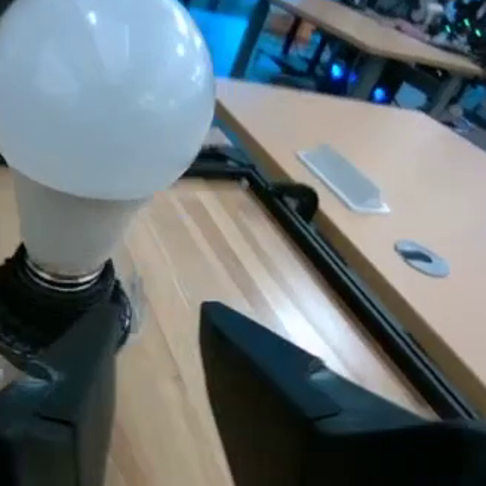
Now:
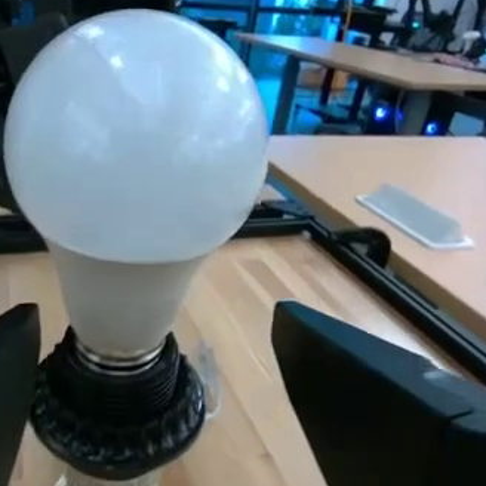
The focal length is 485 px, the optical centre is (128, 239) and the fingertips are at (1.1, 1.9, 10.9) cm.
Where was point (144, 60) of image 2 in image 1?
[115, 19]
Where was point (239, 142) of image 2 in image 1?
[188, 104]
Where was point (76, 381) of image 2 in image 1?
[22, 292]
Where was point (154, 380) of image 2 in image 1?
[91, 298]
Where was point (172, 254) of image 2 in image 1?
[120, 192]
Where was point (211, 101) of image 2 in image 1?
[168, 64]
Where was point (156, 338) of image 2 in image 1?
[97, 262]
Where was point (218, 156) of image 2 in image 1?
[169, 113]
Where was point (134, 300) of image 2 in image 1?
[83, 229]
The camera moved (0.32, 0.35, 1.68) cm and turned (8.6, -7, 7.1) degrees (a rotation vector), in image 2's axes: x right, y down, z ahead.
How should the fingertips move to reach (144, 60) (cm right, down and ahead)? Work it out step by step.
Match in image 1: (115, 19)
Lens distortion: small
With the camera's turn undone = (115, 19) rotated by (-8.6, 7, -7.1) degrees = (152, 101)
Shift in y = 101 - 60 = 41 px
Pixels from centre = 101 - 239 = -138 px
Depth = (focal length * move down - pixels from centre * move ahead) / shift = (485 * 0.35 - (-138) * 1.68) / 41 = (169.75 - (-231.84)) / 41 = 401.59 / 41 = 9.8 cm
Right of the camera = (x - centre x) * depth / focal length = (144 - 128) * 9.8 / 485 = 0.3 cm
Down from the camera = (y - centre y) * depth / focal length = (60 - 239) * 9.8 / 485 = -3.6 cm
Offset = (right, down, depth) - fingertips = (0.3, -3.6, 9.8) - (1.1, 1.9, 10.9) = (-0.8, -5.5, -1.1) cm
Would the fingertips close on that exact spot? no
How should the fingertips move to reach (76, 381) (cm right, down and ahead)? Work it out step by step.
Match in image 1: (22, 292)
Lens distortion: small
With the camera's turn undone = (22, 292) rotated by (-8.6, 7, -7.1) degrees = (92, 375)
Shift in x = 92 - 76 = 16 px
Pixels from centre = 92 - 128 = -36 px
Depth = (focal length * move right - pixels from centre * move ahead) / shift = (485 * 0.32 - (-36) * 1.68) / 16 = (155.2 - (-60.48)) / 16 = 215.68 / 16 = 13.5 cm
Right of the camera = (x - centre x) * depth / focal length = (76 - 128) * 13.5 / 485 = -1.4 cm
Down from the camera = (y - centre y) * depth / focal length = (381 - 239) * 13.5 / 485 = 4.0 cm
Offset = (right, down, depth) - fingertips = (-1.4, 4.0, 13.5) - (1.1, 1.9, 10.9) = (-2.5, 2.1, 2.6) cm
Would the fingertips close on that exact spot? no
